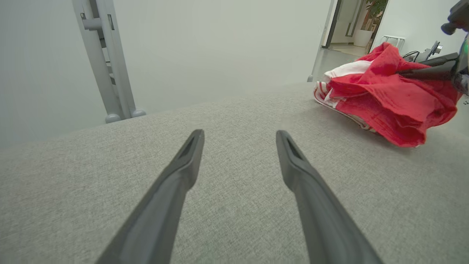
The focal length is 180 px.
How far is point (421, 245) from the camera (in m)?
0.135
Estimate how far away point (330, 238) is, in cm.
5.5
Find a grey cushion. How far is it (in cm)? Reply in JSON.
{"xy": [220, 121], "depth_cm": 27.2}
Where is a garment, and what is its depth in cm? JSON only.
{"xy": [395, 99], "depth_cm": 24.7}
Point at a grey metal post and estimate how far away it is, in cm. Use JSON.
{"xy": [106, 73], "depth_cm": 47.5}
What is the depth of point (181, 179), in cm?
7.5
